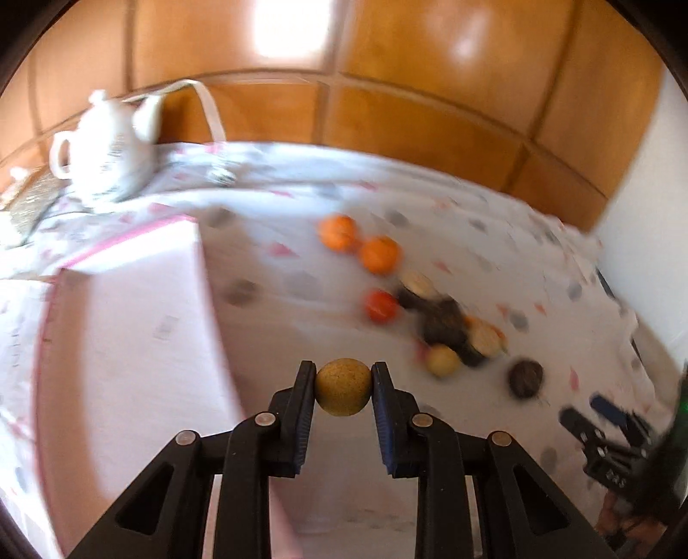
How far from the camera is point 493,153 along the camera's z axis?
1.248ft

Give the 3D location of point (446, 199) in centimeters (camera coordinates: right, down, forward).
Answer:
(17.2, -16.2, 38.6)

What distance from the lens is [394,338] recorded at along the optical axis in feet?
0.725

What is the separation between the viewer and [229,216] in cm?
27.6

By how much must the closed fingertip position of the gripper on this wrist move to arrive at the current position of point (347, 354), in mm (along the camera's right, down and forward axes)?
(5, 8, 73)

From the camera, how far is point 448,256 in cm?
30.9

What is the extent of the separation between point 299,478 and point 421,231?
0.303 meters

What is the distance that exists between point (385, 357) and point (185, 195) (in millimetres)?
293

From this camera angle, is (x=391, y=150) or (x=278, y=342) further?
(x=391, y=150)

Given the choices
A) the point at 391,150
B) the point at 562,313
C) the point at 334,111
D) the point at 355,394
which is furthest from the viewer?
the point at 391,150

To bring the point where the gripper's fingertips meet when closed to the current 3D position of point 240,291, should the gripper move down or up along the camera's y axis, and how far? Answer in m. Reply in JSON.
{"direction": "up", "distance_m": 0.041}

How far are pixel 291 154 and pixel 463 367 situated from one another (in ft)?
1.263

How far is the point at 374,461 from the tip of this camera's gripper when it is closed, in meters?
0.081

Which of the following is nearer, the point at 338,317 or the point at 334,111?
the point at 338,317

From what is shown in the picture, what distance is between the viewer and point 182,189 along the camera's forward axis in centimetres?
30.5

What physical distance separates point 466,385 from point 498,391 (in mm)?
38

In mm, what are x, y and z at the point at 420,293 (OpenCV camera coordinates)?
(72, -5, 232)

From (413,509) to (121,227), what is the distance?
42.1cm

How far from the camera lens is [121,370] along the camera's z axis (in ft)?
0.493

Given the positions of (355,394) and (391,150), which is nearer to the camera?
(355,394)

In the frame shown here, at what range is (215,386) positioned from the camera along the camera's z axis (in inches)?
6.41

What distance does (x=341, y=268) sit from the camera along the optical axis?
0.856 feet

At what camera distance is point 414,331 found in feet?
0.753

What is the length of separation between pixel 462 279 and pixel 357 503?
256 millimetres

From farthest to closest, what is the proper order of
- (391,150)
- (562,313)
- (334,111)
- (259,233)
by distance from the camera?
1. (391,150)
2. (334,111)
3. (562,313)
4. (259,233)

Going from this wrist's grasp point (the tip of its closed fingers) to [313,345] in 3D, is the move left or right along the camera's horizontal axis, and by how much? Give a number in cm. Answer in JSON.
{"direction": "left", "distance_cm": 2.1}

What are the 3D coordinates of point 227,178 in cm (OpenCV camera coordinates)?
(-15.5, -16.5, 31.0)
